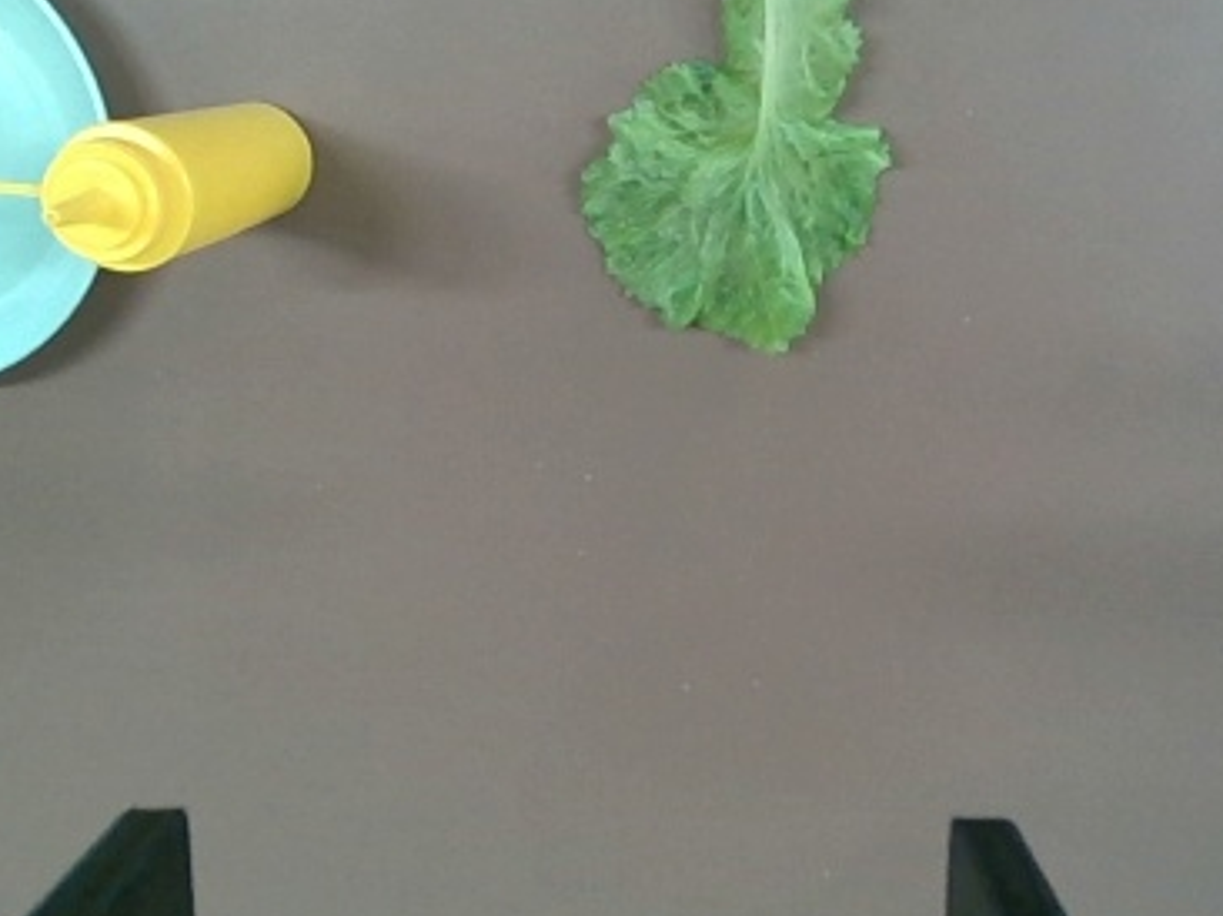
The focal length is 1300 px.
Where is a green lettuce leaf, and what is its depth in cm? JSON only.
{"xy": [730, 192], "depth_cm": 52.8}
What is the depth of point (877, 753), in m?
0.60
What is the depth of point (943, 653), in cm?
58.9
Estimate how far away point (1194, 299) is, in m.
0.54
